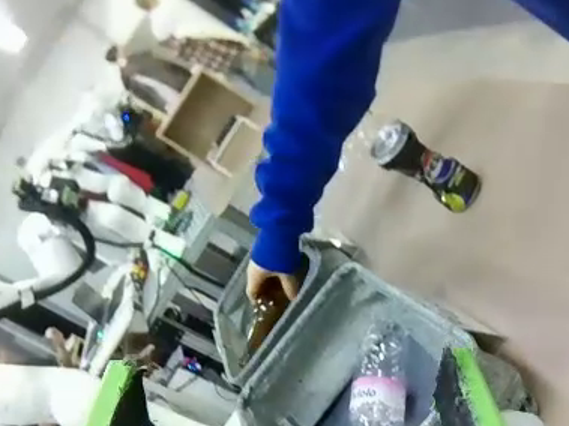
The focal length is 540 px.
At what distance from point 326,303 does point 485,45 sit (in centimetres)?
235.5

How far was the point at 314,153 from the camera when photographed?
0.650 meters

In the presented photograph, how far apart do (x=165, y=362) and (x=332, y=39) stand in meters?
2.096

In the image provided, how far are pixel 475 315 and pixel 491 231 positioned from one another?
10.1 cm

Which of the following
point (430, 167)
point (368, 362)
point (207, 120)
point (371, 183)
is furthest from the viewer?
point (207, 120)

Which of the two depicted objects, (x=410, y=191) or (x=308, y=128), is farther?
(x=410, y=191)

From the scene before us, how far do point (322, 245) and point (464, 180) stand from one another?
0.233m

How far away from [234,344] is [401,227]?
1.074 feet

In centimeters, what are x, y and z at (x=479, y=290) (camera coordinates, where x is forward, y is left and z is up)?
(53.7, -20.2, -7.8)

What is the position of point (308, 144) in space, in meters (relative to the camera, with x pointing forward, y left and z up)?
(0.644, -0.028, 0.081)

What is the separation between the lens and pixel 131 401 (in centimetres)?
13.1

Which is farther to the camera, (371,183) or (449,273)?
(371,183)

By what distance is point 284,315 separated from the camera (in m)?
0.680

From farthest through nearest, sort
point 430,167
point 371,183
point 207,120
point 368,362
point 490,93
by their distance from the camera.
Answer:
point 207,120, point 371,183, point 490,93, point 430,167, point 368,362

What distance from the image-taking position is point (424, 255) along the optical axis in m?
0.657

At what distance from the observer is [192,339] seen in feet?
7.730

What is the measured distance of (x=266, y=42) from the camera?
4.883 metres

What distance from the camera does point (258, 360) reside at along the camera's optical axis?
67.4cm

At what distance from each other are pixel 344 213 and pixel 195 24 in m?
4.676

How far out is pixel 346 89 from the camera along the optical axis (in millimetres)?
608

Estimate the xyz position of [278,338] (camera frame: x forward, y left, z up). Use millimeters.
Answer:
(670, 7, -156)

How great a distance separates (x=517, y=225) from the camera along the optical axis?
537 mm

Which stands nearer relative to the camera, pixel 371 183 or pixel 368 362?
pixel 368 362
